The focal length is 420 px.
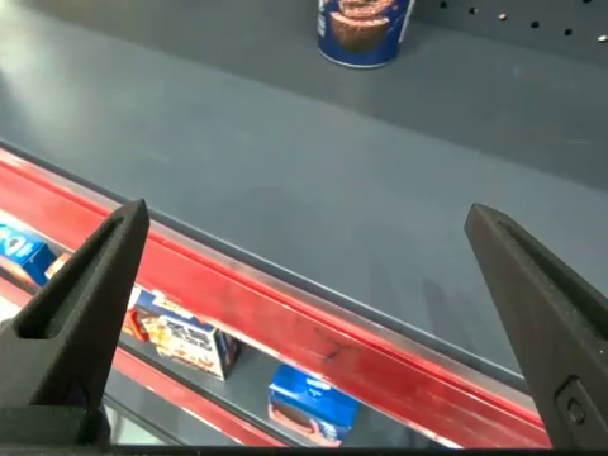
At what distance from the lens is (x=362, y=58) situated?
0.331m

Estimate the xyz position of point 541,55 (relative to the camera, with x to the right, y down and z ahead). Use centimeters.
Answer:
(20.2, -14.8, 36.5)

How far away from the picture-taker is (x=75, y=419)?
6.1cm

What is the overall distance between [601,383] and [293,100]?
27.3cm

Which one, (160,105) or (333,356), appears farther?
(160,105)

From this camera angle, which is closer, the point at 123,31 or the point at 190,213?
the point at 190,213

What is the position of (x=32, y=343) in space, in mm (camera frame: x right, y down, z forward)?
(-48, 21, 72)

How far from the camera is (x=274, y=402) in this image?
19.16 inches

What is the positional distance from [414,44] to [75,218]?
11.98 inches

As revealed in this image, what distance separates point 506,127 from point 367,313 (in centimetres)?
18.7

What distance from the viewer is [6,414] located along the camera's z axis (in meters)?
0.059

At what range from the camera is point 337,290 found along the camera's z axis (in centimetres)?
22.4

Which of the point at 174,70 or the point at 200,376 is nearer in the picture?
the point at 174,70

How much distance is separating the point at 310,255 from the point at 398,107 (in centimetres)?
14.9

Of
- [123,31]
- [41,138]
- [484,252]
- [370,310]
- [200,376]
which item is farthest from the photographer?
[200,376]

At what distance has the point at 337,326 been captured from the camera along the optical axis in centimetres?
21.9

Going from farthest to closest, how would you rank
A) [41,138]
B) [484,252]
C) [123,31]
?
[123,31] > [41,138] > [484,252]

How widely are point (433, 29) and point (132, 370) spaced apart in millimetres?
584

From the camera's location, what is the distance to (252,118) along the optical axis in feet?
0.976

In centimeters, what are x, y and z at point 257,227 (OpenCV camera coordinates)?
(-2.7, -0.1, 24.4)

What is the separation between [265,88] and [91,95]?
0.130 m

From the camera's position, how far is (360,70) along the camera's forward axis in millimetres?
339

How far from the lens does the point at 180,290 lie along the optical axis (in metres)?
0.252
